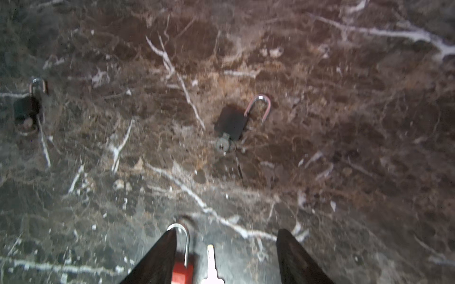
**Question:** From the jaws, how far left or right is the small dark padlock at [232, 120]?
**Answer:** Something like 1.0 centimetres right.

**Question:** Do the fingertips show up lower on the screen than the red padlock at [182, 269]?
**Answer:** No.

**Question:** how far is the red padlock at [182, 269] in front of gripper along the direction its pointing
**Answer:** I'd say 3.4 centimetres.

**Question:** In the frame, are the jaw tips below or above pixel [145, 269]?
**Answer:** The jaw tips appear above pixel [145, 269] in the frame.

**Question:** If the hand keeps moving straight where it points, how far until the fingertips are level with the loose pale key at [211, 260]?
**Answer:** 4.3 centimetres along the approach axis.

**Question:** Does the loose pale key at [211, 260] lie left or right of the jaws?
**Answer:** left

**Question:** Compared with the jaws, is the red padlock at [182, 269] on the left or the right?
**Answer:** Left, judging by the image.

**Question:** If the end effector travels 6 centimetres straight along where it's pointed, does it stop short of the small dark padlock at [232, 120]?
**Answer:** Yes.

